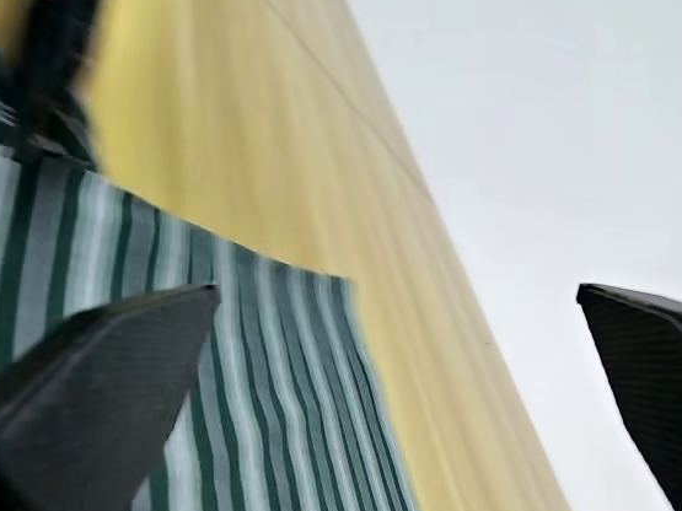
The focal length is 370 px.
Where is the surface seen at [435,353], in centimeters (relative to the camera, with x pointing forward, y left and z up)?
(43.6, -11.3, -11.7)

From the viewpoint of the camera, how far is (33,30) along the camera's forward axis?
139 mm

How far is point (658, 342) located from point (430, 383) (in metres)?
0.352

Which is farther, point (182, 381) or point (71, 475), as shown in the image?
point (182, 381)

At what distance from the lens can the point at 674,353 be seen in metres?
0.061

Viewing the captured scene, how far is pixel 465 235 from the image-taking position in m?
0.643

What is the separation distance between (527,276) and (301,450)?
1.649 feet

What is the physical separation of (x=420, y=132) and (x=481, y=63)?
0.481ft

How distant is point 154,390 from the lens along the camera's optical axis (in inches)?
2.86

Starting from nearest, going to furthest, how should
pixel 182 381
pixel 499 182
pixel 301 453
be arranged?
pixel 182 381
pixel 301 453
pixel 499 182

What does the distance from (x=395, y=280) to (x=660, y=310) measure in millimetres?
361

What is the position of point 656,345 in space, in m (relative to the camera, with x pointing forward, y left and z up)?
(0.065, -0.058, -0.016)

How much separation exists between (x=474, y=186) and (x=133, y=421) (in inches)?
25.44

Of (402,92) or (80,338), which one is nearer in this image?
(80,338)

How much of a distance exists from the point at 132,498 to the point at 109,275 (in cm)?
11.5

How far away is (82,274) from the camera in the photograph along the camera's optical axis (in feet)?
0.502

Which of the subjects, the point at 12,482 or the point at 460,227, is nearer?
the point at 12,482

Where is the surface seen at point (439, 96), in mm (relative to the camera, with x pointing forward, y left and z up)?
(670, -177, 286)

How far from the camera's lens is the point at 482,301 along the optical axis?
625 mm

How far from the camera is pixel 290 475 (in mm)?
198

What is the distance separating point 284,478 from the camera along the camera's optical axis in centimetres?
19.5

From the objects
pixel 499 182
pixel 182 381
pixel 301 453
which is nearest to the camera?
pixel 182 381

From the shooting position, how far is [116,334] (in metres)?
0.062
